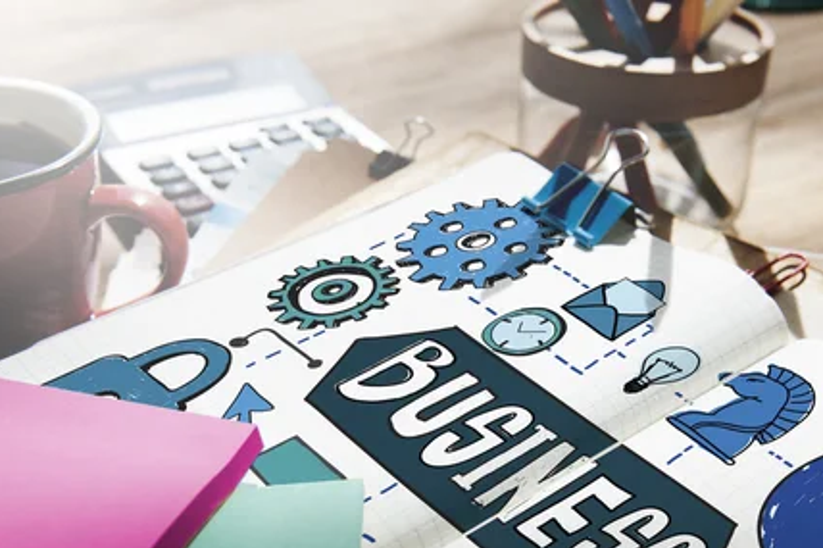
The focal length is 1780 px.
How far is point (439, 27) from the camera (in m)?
0.821
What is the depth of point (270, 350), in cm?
52.3
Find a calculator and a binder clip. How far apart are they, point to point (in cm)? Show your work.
Calculator: at (212, 127), depth ≈ 67.1 cm
Binder clip: at (585, 195), depth ≈ 57.6 cm
Offset in the image plane ≈ 14.0 cm
Depth offset = 67.1 - 57.6 = 9.5 cm
Total distance = sqrt(offset in the image plane^2 + depth offset^2) = sqrt(14.0^2 + 9.5^2) = 16.9 cm
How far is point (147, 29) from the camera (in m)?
0.789
